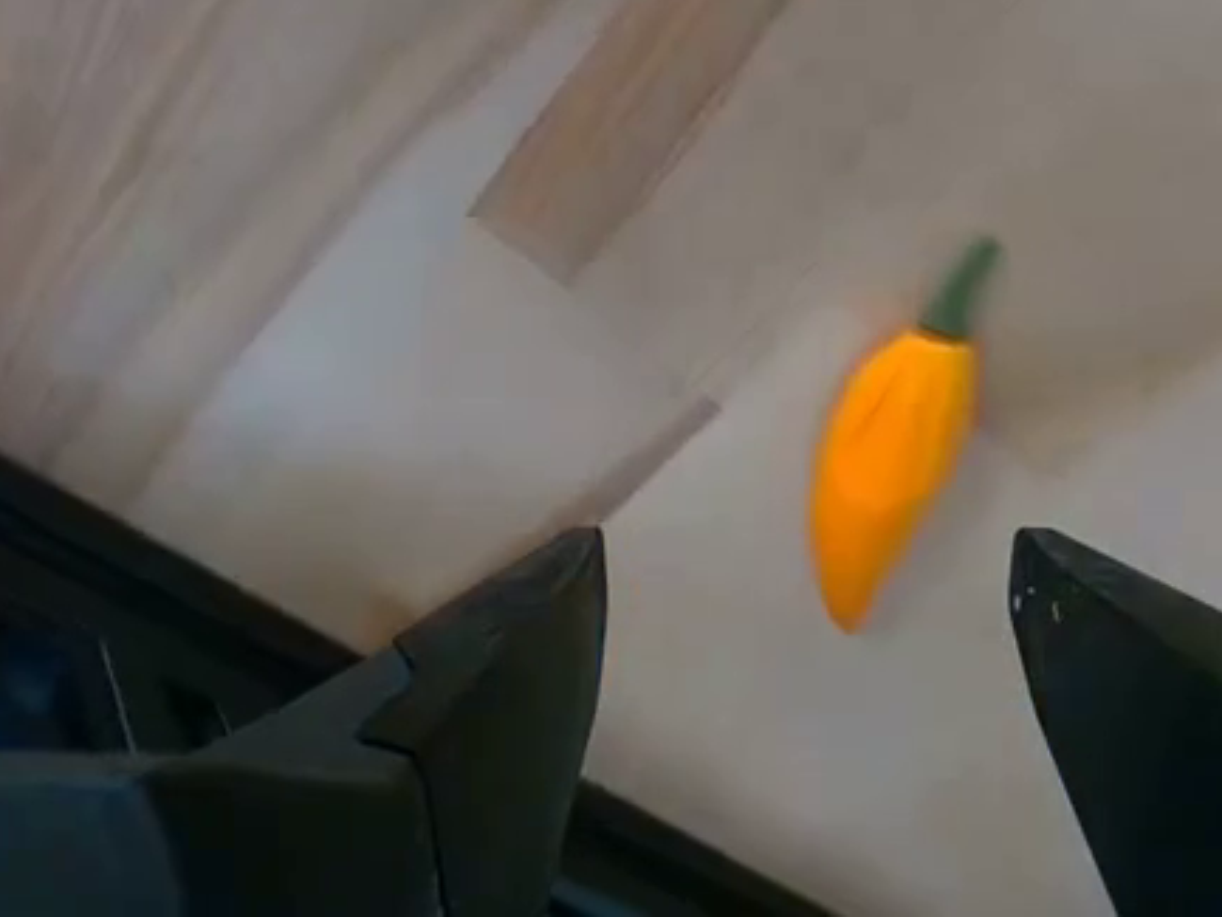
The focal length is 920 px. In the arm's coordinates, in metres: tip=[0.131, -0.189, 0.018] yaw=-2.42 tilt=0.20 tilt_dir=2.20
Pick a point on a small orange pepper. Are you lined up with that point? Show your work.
Small orange pepper: at (896, 461)
Where the gripper would land: (810, 448)
Gap right in the picture ≈ 0.012 m
Gap up in the picture ≈ 0.001 m
Picture right, in the arm's axes = (cos(yaw), sin(yaw)) = (cos(-2.42), sin(-2.42)) = (-0.751, -0.661)
Picture up, in the arm's axes = (-sin(yaw), cos(yaw)) = (0.661, -0.751)
Move = gap right · picture right + gap up · picture up = 0.012 · (-0.751, -0.661) + 0.001 · (0.661, -0.751) = (-0.008, -0.009) m
Target = tip + move = (0.131, -0.189) + (-0.008, -0.009) = (0.123, -0.198) m
Distance to move = √((-0.008)² + (-0.009)²) = 0.012 m
Lined up (within 0.02 m)? 0.012 < 0.02, so yes
